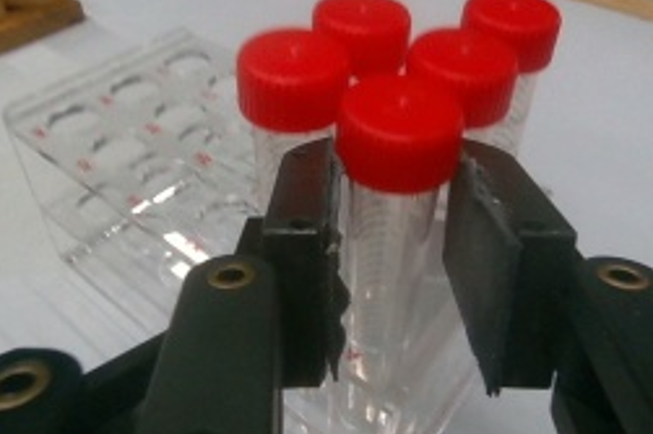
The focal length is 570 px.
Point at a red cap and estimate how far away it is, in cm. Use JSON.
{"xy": [401, 120], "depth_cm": 7.9}
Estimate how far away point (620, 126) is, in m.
0.30
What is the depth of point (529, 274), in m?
0.07
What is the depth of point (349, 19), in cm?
10.7
